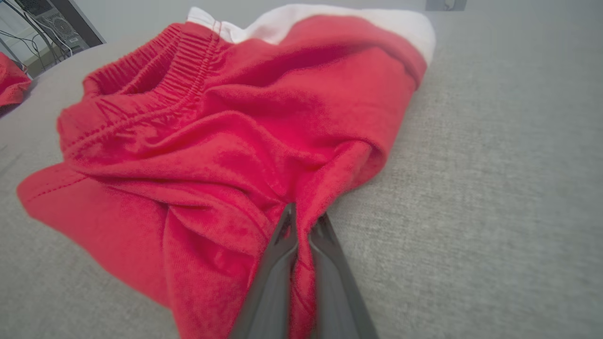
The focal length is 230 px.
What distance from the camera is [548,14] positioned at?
0.533 feet

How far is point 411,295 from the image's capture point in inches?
2.94

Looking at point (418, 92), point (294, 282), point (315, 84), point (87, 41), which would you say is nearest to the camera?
point (294, 282)

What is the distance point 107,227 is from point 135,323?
0.041 metres

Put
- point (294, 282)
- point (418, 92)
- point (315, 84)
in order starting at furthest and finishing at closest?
point (418, 92) > point (315, 84) > point (294, 282)

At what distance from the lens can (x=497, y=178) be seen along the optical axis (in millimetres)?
89

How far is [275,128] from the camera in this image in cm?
10.2

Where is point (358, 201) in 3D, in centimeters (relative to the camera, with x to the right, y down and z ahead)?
(2.4, 0.5, 9.6)

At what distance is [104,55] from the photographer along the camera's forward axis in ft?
1.080

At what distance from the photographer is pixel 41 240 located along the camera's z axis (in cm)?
12.9

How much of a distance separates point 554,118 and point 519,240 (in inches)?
2.74

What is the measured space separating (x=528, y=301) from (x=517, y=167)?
0.171ft

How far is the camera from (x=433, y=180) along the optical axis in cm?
9.5

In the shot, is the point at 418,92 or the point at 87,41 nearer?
the point at 418,92

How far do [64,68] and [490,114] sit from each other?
561 mm

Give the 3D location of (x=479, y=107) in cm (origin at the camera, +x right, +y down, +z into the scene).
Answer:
(8.8, -4.1, 11.3)

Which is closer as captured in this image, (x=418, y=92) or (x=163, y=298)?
(x=163, y=298)

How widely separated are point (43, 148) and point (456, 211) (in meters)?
0.302

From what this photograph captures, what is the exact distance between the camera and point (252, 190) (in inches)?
3.82

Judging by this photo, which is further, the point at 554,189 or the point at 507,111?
the point at 507,111

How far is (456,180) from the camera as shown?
92 millimetres

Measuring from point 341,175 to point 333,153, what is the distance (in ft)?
0.041

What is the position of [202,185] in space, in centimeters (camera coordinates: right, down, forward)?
(-4.2, -0.2, 9.8)
